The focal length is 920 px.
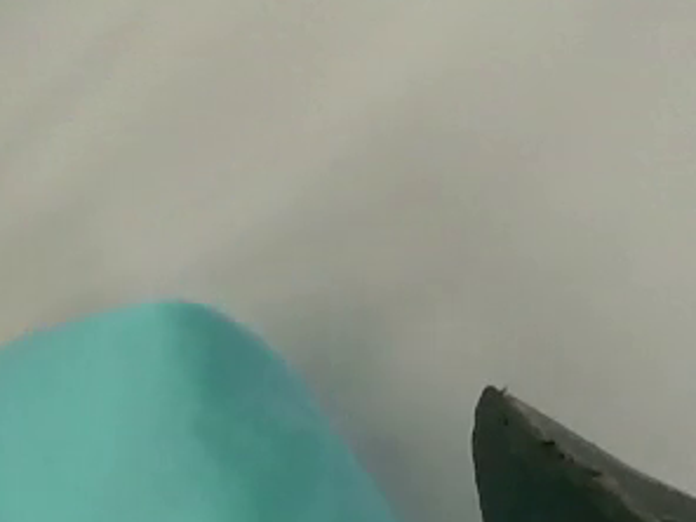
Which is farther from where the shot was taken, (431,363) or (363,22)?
(363,22)

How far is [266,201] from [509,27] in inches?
4.76

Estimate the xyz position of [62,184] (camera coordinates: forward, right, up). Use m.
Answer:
(0.404, -0.128, 0.034)

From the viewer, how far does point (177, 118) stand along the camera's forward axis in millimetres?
402

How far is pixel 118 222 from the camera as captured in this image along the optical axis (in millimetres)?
392

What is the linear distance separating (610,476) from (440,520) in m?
0.228

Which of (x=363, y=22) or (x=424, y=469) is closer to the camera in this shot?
(x=424, y=469)

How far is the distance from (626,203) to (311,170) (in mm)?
122

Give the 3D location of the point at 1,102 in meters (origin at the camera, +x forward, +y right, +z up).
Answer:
(0.425, -0.165, 0.075)

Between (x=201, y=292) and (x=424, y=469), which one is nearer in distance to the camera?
(x=424, y=469)

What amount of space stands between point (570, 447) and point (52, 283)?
12.22 inches

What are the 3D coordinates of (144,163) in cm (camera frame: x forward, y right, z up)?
(39.9, -8.9, 4.3)

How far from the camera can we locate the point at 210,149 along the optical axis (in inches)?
15.53

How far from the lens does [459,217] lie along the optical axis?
0.364 meters

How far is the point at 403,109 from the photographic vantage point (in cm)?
38.3

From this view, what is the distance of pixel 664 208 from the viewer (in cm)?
35.0

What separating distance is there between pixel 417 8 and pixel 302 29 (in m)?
0.050

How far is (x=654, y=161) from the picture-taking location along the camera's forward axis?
356mm

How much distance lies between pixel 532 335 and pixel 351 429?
75mm

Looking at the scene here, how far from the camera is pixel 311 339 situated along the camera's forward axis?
359 millimetres

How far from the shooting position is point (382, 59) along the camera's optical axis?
15.44 inches
